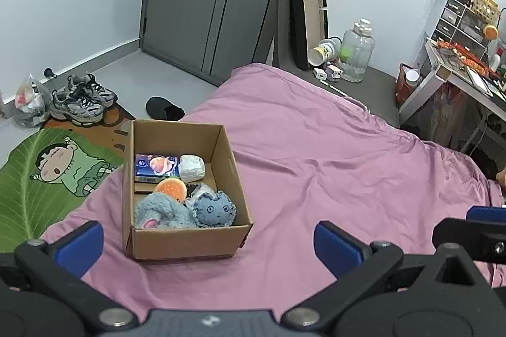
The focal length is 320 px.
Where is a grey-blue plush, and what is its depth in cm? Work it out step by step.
Pixel: (160, 211)
Endpoints: (134, 211), (189, 210)
Apparent span = √((189 - 134)² + (211 - 210)²) = 55 px
Physical span ≈ 7.5 cm
Distance from the camera = focal length × physical span / apparent span = 320 × 7.5 / 55 = 43.6 cm
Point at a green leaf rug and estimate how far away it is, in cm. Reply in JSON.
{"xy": [42, 175], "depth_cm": 105.0}
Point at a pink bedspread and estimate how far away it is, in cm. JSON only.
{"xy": [321, 162], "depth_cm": 63.8}
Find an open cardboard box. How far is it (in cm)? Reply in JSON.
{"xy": [188, 244], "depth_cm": 40.4}
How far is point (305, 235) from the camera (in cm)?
50.6
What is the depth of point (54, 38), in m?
1.283
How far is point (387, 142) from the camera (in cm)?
73.1
